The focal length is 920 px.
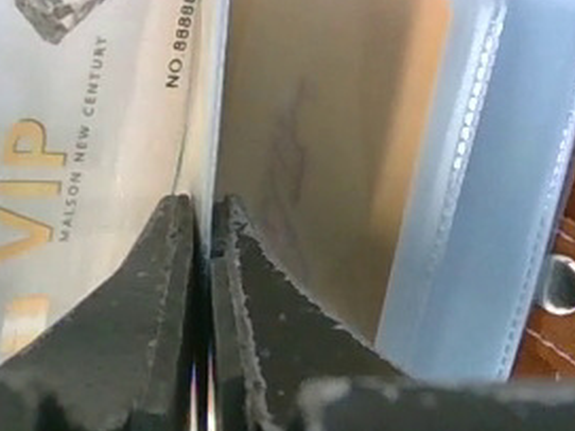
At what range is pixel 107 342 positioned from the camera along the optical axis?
0.088 meters

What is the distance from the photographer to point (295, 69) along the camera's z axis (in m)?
0.159

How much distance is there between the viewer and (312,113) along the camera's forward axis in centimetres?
16.0

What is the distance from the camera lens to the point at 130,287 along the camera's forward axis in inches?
4.07

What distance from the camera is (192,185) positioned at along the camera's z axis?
15.8 cm

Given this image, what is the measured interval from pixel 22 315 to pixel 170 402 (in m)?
0.092

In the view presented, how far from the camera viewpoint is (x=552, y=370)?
0.156m

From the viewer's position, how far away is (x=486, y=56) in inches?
5.85

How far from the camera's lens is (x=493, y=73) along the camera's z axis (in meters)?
0.149

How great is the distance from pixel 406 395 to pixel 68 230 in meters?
0.133

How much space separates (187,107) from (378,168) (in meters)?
0.035

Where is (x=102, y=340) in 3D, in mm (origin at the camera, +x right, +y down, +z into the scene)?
(-18, 12, 88)

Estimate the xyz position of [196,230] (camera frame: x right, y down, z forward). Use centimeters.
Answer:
(-1.3, 0.2, 12.8)

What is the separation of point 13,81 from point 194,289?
0.217 ft

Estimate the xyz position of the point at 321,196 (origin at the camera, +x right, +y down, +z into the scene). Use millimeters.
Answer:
(6, -4, 163)

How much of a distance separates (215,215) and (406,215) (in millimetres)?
39

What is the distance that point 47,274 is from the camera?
16.1 centimetres

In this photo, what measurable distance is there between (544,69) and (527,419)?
119mm
